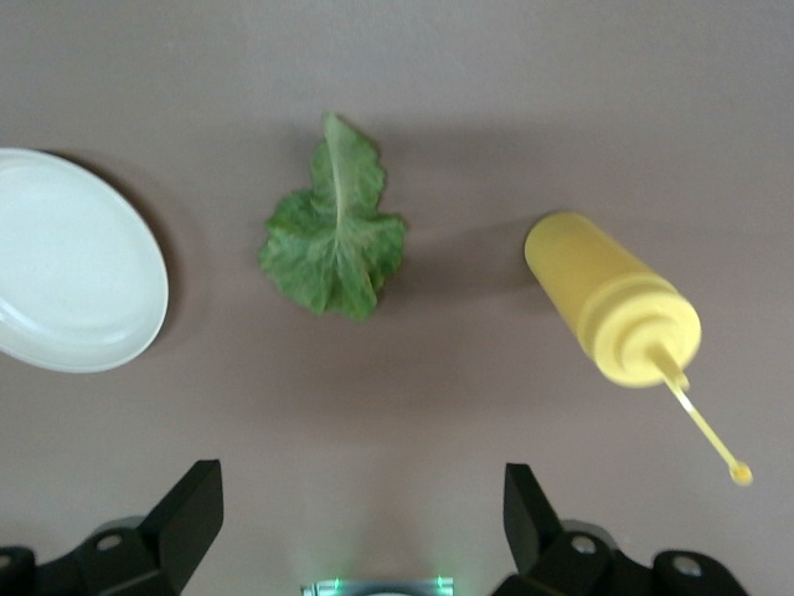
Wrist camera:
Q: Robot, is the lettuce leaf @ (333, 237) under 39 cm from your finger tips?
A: yes
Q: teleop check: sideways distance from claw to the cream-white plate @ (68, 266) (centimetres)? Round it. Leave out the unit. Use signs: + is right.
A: -28
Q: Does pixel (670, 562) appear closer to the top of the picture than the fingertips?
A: no
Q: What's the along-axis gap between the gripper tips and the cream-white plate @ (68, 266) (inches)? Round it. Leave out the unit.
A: 11
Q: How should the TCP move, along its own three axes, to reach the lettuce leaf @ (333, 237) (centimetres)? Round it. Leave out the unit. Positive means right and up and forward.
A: -4, 8, 25
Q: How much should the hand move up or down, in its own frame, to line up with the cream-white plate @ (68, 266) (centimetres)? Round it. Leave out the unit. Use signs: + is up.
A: 6
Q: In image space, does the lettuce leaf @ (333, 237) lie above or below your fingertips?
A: above
